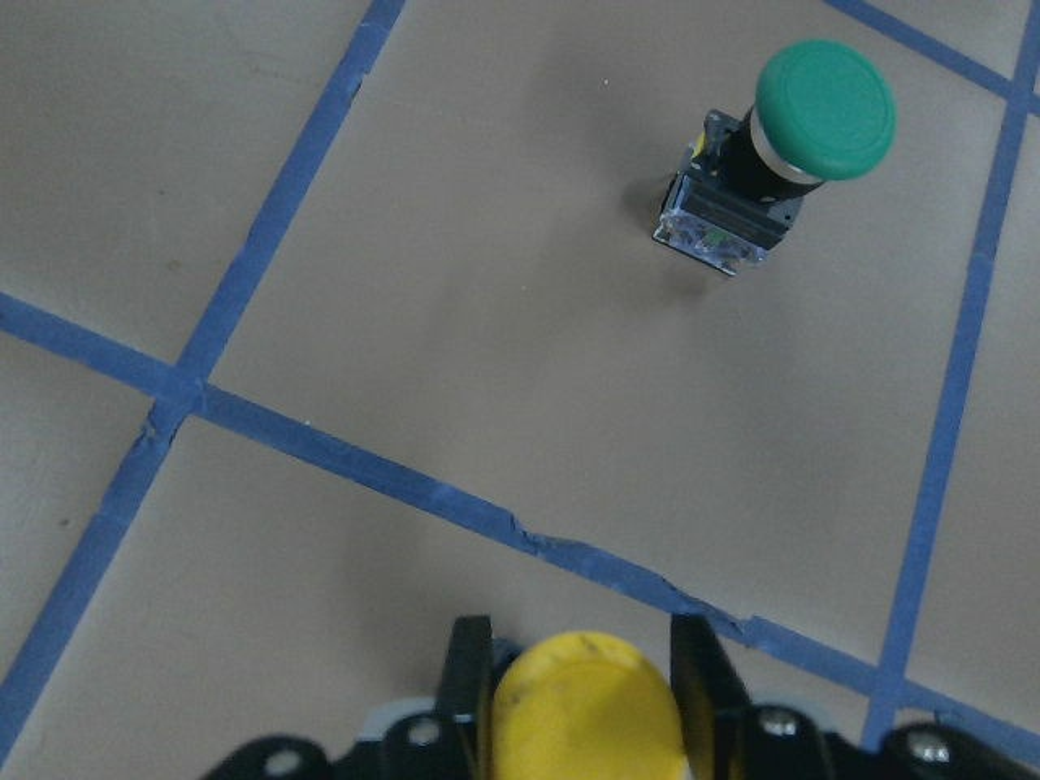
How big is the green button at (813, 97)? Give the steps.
Physical size ≈ 3.7 cm
Edges: (773, 58), (877, 161)
Apparent size = √((877 − 773)² + (161 − 58)²) = 146 px
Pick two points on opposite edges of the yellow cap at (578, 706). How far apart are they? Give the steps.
Physical size ≈ 2.9 cm
Edges: (494, 706), (675, 706)
Apparent size = 675 − 494 = 181 px
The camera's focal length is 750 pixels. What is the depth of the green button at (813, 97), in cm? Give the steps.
Depth = focal length × physical size / apparent size = 750 × 3.7 / 146 = 19.0 cm
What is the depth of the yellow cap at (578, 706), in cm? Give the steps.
Depth = focal length × physical size / apparent size = 750 × 2.9 / 181 = 12.0 cm
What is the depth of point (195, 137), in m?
0.232
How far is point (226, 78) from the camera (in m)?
0.237
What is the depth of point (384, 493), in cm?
22.2
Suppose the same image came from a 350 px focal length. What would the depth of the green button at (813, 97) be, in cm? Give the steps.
Depth = focal length × physical size / apparent size = 350 × 3.7 / 146 = 8.9 cm
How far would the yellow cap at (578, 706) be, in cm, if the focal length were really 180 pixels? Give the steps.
Depth = focal length × physical size / apparent size = 180 × 2.9 / 181 = 2.9 cm
